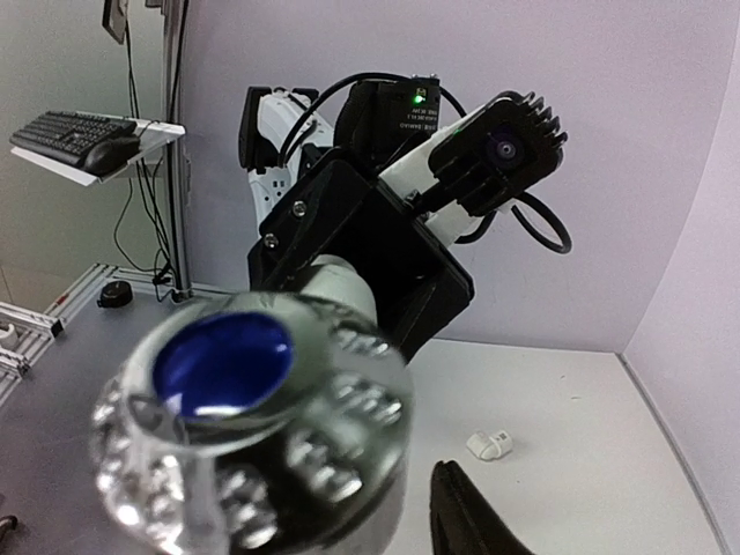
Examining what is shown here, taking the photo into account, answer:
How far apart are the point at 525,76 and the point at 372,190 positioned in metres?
0.590

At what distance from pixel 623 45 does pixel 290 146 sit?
0.661m

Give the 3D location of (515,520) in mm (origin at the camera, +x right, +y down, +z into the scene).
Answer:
(215, 340, 460)

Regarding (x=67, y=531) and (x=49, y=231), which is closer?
(x=67, y=531)

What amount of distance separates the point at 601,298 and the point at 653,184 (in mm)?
281

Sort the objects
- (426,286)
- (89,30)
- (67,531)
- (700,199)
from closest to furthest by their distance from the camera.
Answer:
(426,286)
(67,531)
(700,199)
(89,30)

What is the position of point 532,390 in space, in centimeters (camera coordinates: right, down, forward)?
(33.1, 21.6, 70.3)

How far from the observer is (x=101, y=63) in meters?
0.750

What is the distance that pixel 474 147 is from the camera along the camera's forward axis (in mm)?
146

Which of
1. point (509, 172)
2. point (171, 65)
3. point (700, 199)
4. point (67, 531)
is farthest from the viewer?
point (700, 199)

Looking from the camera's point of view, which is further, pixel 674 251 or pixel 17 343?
pixel 674 251

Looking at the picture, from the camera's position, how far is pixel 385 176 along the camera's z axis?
195 mm

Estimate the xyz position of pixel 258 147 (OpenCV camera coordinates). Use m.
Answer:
(-0.135, -0.171, 0.491)

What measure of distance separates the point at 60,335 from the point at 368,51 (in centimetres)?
77.0

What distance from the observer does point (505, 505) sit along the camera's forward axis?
0.483 metres

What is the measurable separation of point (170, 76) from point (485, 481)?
82.1 cm

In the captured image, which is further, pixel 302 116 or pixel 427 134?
pixel 302 116

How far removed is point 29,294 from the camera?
1212 millimetres

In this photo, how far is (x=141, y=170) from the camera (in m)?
0.673

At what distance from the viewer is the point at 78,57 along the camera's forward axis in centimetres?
73.9

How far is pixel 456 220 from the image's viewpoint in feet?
0.626

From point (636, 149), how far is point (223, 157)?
0.798 metres

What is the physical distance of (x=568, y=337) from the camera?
32.84 inches
